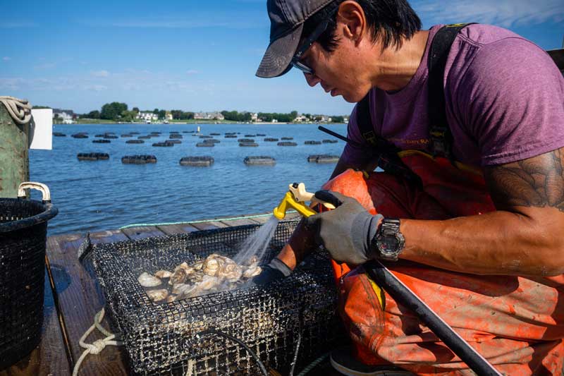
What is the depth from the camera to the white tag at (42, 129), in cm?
327.9
